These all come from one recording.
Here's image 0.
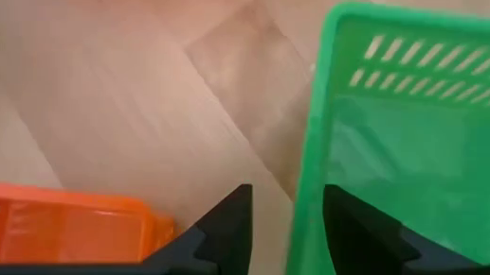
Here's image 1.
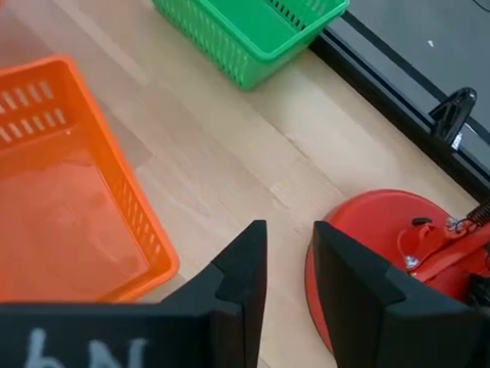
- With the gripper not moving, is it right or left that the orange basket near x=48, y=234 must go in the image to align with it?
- right
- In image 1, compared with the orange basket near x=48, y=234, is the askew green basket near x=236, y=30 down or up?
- up
